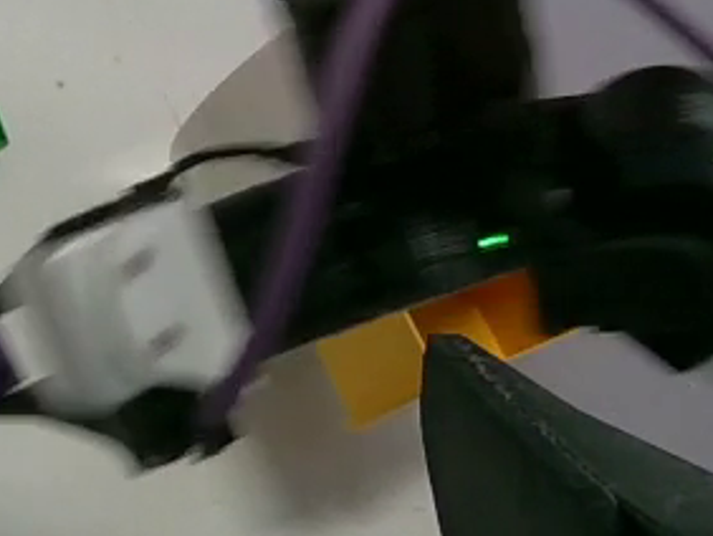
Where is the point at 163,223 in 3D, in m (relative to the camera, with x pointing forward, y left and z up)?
(0.230, 0.046, 0.010)

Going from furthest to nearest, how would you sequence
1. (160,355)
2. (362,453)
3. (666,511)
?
(362,453)
(160,355)
(666,511)

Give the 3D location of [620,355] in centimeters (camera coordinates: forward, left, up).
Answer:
(91.9, -22.7, -7.6)

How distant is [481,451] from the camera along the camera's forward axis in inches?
4.81

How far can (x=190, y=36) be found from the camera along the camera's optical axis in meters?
0.867

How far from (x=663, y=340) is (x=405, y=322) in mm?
276

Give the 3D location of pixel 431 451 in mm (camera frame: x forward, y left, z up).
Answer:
(148, -10, -26)

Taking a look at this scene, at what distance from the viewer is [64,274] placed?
0.233m

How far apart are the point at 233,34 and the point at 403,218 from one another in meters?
0.655

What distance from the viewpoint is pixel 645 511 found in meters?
0.086

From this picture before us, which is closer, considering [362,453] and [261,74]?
[261,74]

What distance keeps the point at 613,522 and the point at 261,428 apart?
0.634 metres

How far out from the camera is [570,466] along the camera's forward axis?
3.81 inches

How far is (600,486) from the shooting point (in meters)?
0.092

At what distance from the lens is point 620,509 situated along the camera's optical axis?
0.086 m

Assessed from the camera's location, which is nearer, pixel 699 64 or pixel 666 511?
pixel 666 511

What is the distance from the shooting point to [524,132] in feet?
0.990

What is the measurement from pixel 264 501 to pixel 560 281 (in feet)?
1.374

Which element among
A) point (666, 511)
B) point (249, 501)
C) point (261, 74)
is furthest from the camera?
point (249, 501)

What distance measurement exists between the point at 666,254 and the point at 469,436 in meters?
0.180

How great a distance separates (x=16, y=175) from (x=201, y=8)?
0.319 metres

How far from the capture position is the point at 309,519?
701mm
